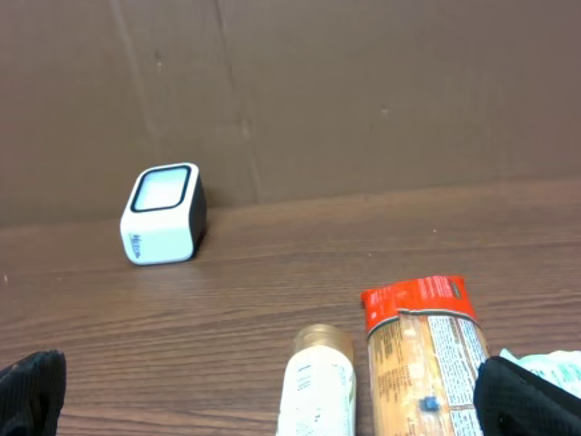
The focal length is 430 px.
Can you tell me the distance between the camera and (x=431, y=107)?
22.46 inches

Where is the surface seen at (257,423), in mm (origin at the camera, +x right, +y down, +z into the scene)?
(-23, 145, 304)

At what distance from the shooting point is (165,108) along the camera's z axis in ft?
2.045

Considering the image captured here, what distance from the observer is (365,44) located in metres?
0.548

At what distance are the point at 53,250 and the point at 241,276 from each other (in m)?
0.332

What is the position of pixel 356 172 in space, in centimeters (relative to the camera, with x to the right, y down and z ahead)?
(9.3, -6.5, 62.4)

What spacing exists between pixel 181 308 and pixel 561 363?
328 mm

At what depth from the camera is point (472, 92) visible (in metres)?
0.555

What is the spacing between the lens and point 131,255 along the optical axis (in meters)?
0.535

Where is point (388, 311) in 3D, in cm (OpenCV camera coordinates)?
(7.4, 7.1, 33.4)

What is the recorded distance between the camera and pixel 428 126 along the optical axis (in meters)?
0.581

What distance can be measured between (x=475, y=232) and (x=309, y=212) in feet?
0.697

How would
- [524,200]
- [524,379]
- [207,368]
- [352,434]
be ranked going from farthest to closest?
[524,200]
[207,368]
[352,434]
[524,379]

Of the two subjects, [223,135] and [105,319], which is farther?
[223,135]

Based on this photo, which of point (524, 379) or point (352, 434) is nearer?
point (524, 379)

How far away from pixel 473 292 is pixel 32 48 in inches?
26.13

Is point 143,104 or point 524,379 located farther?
point 143,104

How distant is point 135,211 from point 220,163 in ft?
0.534

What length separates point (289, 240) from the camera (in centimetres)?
53.9

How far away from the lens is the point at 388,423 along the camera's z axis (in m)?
0.259

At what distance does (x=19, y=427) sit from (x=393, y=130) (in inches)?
22.36

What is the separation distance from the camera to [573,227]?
468mm

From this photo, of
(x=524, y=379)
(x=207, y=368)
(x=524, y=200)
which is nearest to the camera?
(x=524, y=379)
